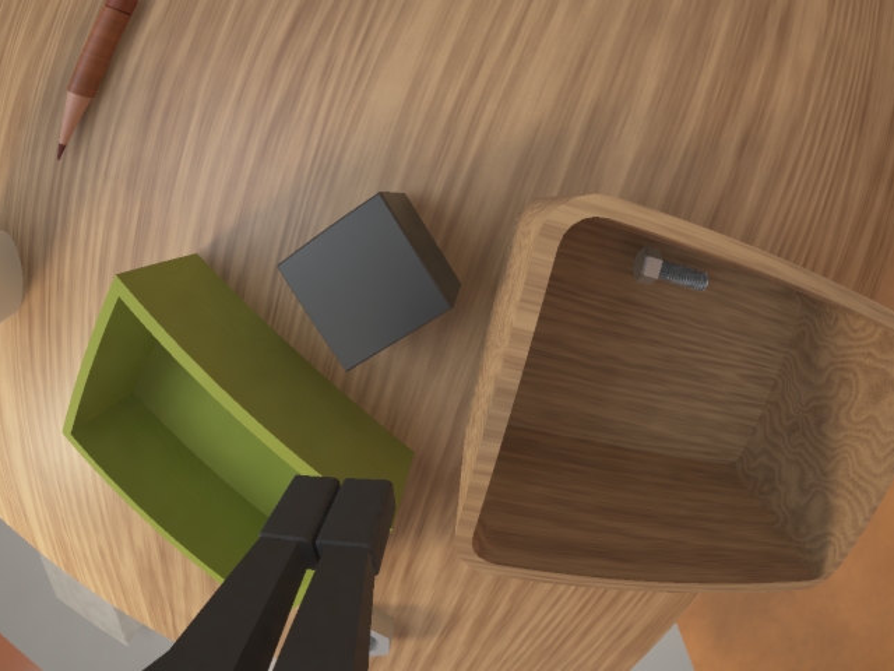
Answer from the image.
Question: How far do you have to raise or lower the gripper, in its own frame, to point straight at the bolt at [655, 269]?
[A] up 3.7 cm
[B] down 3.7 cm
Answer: A

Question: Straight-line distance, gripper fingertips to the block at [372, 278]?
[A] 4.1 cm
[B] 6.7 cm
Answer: B

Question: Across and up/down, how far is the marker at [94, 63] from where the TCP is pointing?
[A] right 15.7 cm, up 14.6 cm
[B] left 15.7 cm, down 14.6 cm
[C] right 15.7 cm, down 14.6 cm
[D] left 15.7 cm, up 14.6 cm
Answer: D

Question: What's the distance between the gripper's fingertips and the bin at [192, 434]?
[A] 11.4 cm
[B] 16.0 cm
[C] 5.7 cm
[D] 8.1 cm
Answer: B

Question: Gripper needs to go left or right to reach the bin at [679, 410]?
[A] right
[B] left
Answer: A

